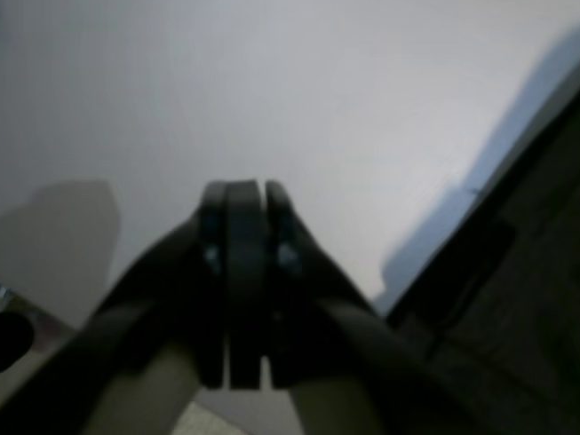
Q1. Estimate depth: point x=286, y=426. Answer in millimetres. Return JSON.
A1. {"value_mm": 232}

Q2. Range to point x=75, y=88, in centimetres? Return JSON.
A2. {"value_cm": 22.1}

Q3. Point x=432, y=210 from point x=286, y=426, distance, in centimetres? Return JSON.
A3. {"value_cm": 12.5}

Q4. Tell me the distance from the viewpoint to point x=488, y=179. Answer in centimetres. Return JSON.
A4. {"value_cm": 23.1}

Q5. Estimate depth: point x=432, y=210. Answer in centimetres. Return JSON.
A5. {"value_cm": 23.1}

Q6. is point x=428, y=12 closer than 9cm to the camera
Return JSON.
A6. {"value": false}

